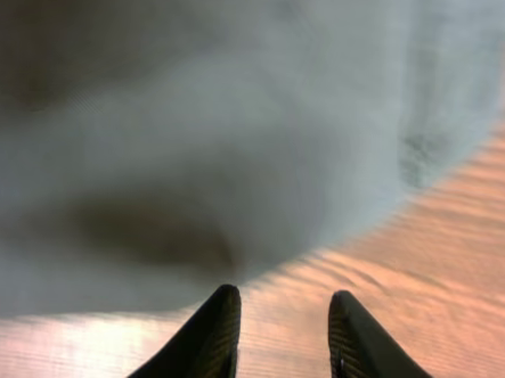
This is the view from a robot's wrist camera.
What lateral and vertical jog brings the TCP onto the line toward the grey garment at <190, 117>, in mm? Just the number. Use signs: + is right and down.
(-40, -24)
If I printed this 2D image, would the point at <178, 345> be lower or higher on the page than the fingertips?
lower
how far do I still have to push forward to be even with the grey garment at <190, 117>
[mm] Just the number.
81
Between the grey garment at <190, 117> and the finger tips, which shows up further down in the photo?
the finger tips
